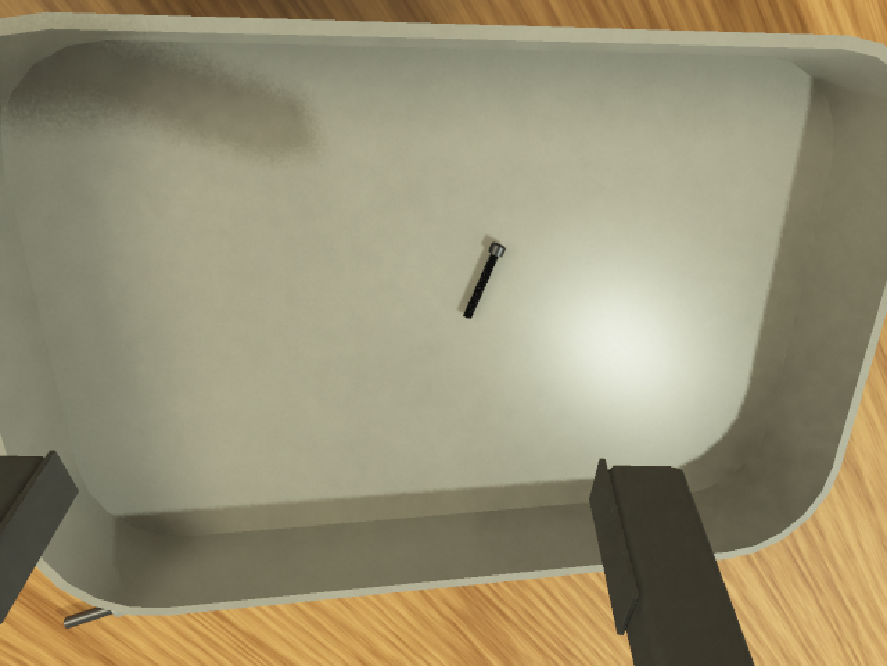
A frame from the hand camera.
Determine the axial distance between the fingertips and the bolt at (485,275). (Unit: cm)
8.6 centimetres along the approach axis.
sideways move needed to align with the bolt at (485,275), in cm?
Close to 3.1 centimetres to the right.
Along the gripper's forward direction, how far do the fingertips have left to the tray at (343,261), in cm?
8.5 centimetres.
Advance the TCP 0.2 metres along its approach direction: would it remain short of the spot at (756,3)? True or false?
false
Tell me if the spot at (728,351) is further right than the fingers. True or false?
true
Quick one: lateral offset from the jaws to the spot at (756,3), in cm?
About 10.5 centimetres to the right, I think.
